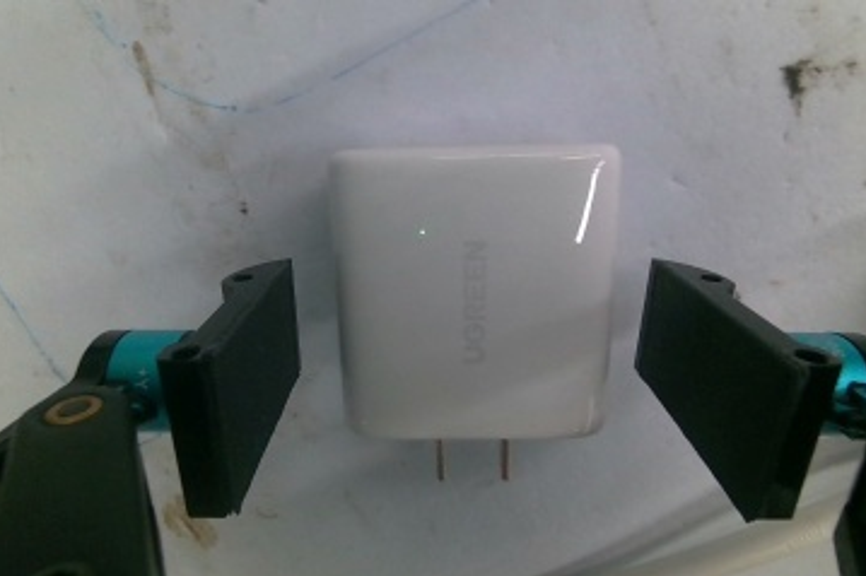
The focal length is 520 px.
What does the white charger near (474, 227) measure across in inches? Digits only.
Answer:
1.7
At what distance from the camera does the white charger near (474, 227) appear in inches? Digits only.
Answer:
3.1
